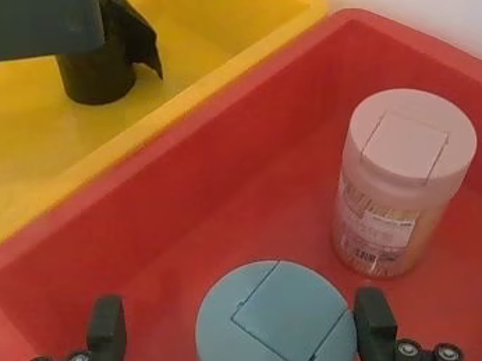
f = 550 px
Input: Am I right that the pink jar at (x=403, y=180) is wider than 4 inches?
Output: No.
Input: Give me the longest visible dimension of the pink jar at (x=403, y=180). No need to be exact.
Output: I'd put the pink jar at (x=403, y=180) at 3 inches.
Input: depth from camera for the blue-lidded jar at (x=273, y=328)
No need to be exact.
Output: Approximately 6 inches.
